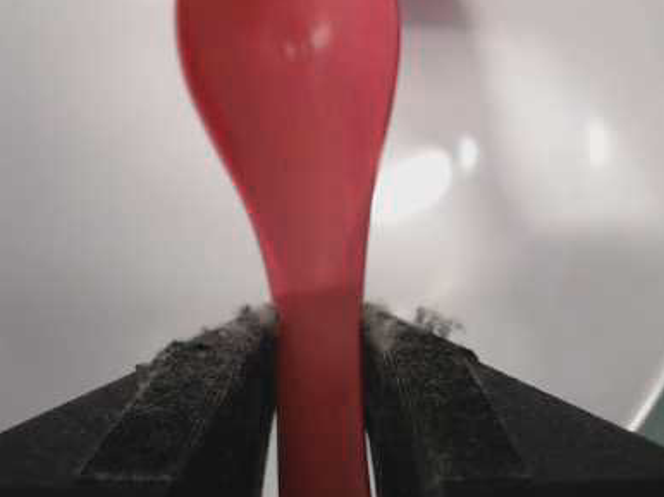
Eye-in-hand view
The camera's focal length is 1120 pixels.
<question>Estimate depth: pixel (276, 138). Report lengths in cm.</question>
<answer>15.6 cm</answer>
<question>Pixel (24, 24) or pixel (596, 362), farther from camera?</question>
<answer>pixel (24, 24)</answer>
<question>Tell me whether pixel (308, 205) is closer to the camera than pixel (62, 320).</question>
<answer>yes</answer>
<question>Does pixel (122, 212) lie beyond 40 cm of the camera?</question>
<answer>no</answer>
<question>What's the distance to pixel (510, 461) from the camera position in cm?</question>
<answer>8.6 cm</answer>
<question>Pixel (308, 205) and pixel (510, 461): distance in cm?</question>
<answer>7.0 cm</answer>
